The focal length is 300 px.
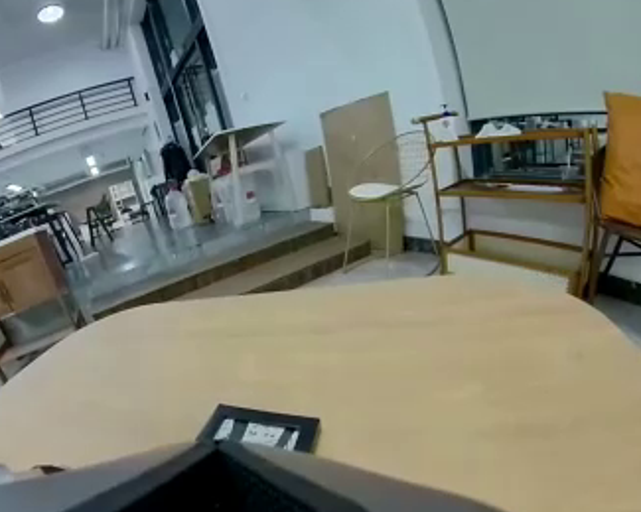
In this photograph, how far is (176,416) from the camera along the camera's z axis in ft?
0.967

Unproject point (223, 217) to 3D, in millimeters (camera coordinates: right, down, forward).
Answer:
(-941, -401, 2875)

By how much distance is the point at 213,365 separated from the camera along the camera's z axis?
1.290ft

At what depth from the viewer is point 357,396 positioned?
0.319m

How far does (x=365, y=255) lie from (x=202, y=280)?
1.096 meters

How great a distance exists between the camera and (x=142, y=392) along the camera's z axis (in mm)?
335

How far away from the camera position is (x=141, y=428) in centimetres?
27.1

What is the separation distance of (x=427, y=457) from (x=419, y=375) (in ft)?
0.370

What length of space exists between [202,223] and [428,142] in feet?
7.880

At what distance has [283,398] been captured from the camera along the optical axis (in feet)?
1.062

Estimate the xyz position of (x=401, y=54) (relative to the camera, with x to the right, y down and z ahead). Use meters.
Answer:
(0.516, -1.132, 1.625)

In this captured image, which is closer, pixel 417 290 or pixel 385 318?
pixel 385 318

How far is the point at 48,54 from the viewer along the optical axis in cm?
274.9

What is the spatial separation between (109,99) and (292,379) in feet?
15.897

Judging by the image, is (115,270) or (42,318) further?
(115,270)

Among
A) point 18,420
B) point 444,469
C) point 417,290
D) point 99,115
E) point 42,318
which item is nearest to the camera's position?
point 444,469

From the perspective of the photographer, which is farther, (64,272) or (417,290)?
(64,272)

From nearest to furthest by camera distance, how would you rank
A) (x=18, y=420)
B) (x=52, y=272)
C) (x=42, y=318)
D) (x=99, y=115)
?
(x=18, y=420), (x=52, y=272), (x=42, y=318), (x=99, y=115)

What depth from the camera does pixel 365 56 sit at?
179.2 cm

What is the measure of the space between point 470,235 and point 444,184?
30.6cm

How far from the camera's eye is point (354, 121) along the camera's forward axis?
203.7 cm

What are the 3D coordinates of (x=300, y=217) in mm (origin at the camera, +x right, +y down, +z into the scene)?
(-157, -323, 2540)

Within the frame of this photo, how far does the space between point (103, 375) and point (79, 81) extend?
4.988 meters
